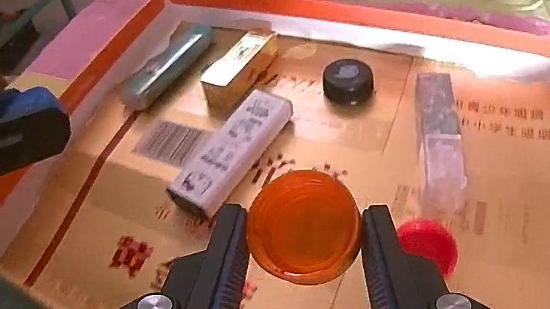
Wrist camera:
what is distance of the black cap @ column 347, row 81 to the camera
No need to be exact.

about 26 centimetres

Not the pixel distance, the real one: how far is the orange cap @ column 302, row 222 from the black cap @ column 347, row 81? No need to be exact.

about 15 centimetres

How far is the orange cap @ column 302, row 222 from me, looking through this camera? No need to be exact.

about 12 centimetres

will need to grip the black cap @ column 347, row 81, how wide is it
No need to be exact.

about 3 centimetres

